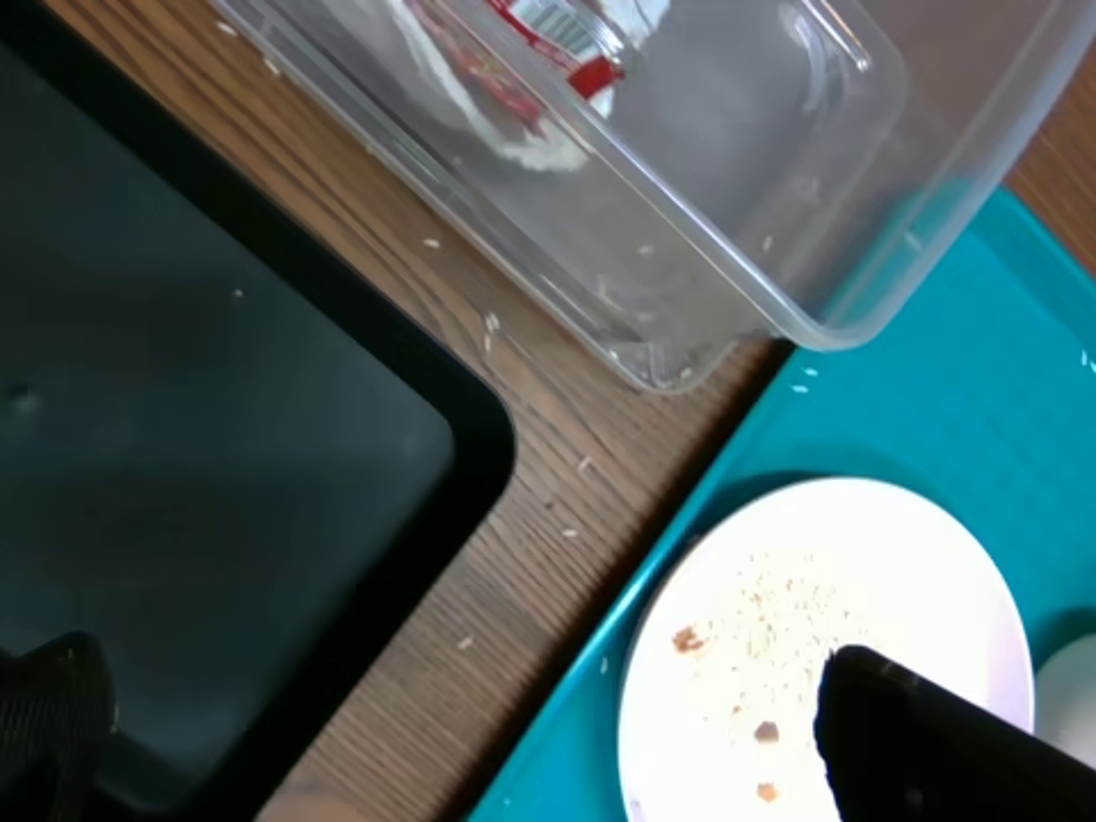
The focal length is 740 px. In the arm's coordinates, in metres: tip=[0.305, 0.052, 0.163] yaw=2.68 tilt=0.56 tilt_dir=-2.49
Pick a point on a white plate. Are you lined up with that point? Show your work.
White plate: at (855, 537)
Spot straight below the gripper: (335, 529)
Gap right in the image ≈ 0.205 m
Gap up in the image ≈ -0.006 m
Image right, in the arm's axes = (cos(yaw), sin(yaw)) = (cos(2.68), sin(2.68)) = (-0.895, 0.445)
Image up, in the arm's axes = (-sin(yaw), cos(yaw)) = (-0.445, -0.895)
Move = gap right × image right + gap up × image up = 0.205 × (-0.895, 0.445) + (-0.006) × (-0.445, -0.895) = (-0.181, 0.097) m
Target = tip + move = (0.305, 0.052) + (-0.181, 0.097) = (0.124, 0.149) m
Distance to move = √((-0.181)² + 0.097²) = 0.205 m
Lined up (within 0.02 m)? 0.205 ≥ 0.02, so no
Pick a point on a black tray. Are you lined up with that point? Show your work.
Black tray: at (108, 425)
Spot straight below the gripper: (335, 529)
Gap right in the image ≈ -0.073 m
Gap up in the image ≈ 0.034 m
Image right, in the arm's axes = (cos(yaw), sin(yaw)) = (cos(2.68), sin(2.68)) = (-0.895, 0.445)
Image up, in the arm's axes = (-sin(yaw), cos(yaw)) = (-0.445, -0.895)
Move = gap right × image right + gap up × image up = -0.073 × (-0.895, 0.445) + 0.034 × (-0.445, -0.895) = (0.050, -0.063) m
Target = tip + move = (0.305, 0.052) + (0.050, -0.063) = (0.355, -0.011) m
Distance to move = √(0.050² + (-0.063)²) = 0.080 m
Lined up (within 0.02 m)? 0.080 ≥ 0.02, so no
